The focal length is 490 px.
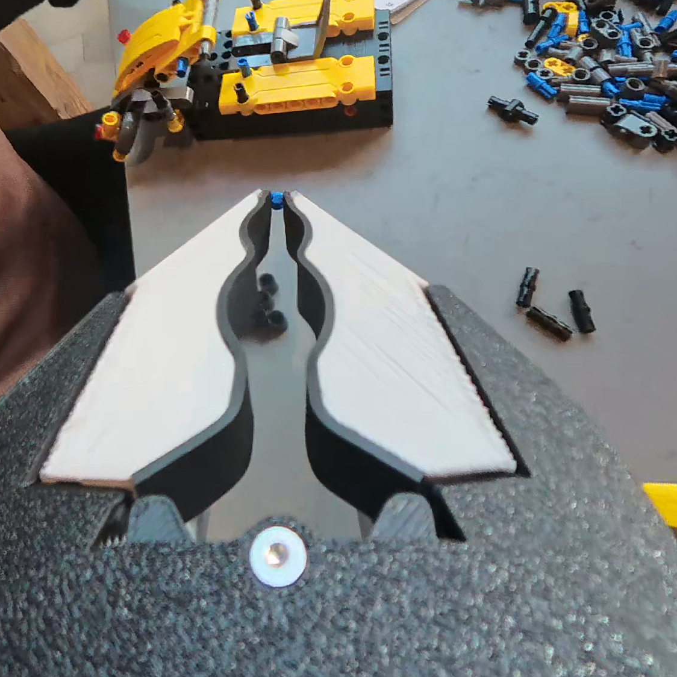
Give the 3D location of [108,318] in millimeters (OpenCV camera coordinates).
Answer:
(-42, -4, 85)

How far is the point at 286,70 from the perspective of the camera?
8.22 inches

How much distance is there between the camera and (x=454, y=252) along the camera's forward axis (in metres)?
0.21

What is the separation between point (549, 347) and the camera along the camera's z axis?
0.638 feet

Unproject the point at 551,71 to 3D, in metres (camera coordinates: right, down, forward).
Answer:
(0.102, -0.129, 0.226)

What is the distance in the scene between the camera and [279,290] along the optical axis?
0.21 m

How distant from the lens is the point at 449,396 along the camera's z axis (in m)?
0.08

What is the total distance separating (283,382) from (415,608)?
14.8cm

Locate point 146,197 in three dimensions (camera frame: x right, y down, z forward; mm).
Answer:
(-101, -74, 234)

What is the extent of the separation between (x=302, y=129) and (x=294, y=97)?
3.0 cm

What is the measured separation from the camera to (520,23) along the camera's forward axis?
242 millimetres

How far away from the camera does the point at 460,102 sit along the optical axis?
23.1 cm

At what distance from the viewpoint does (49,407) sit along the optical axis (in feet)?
0.23

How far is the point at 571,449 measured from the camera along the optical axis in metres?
0.08

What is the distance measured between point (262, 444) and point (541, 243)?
0.453 ft
